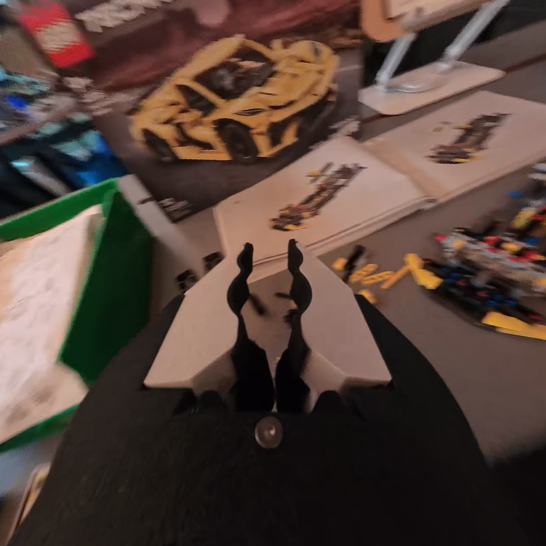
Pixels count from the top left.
**Is the point at column 444, row 364 nearer to the point the photo was taken from than the point at column 428, row 191? Yes or no?**
Yes.

**From the point at column 450, row 155, how far is the point at column 401, row 315?**
27.1 cm.

**Depth check: which is nearer the camera, the point at column 500, row 449 or the point at column 401, row 315?**
The point at column 500, row 449.

**Could you tell me how far apart the point at column 428, row 191 and the point at column 444, row 364 really are?**
22.0 cm.

**Hey, which is nearer the camera, the point at column 88, row 459 or the point at column 171, row 196?**
The point at column 88, row 459.

